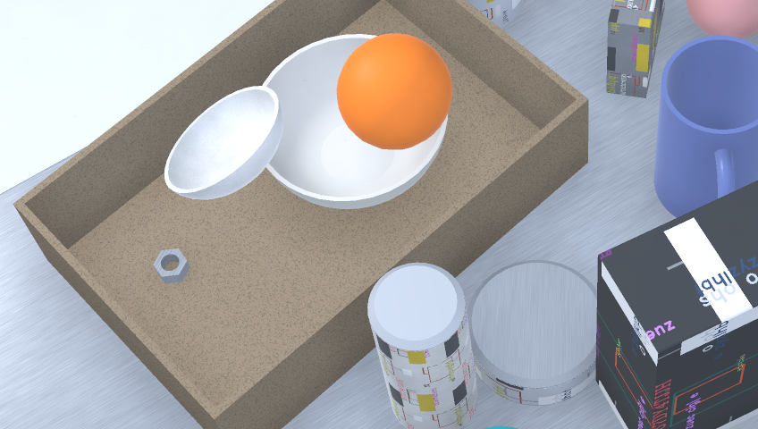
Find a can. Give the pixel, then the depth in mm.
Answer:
(534,332), 972 mm

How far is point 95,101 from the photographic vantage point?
7.530ft

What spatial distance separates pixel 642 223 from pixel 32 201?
384 mm

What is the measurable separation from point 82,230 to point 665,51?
40.7 centimetres

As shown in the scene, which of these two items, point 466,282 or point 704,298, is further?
point 466,282

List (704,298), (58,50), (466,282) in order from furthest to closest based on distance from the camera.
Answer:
(58,50) > (466,282) > (704,298)

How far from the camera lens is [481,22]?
1039 millimetres

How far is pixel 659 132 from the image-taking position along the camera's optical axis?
3.257ft

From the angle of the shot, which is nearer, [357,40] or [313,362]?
[313,362]

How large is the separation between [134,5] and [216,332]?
1415mm

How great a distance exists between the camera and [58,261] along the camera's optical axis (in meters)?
1.022

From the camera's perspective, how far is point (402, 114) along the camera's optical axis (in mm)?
989

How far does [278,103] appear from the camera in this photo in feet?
3.279

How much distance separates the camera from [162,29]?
2.344 metres

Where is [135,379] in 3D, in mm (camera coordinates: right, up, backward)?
(-153, -103, -1024)

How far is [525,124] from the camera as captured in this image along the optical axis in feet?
3.548

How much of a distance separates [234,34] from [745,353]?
1.282 feet

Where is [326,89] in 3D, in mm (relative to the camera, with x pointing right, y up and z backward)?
(-35, 83, -1091)
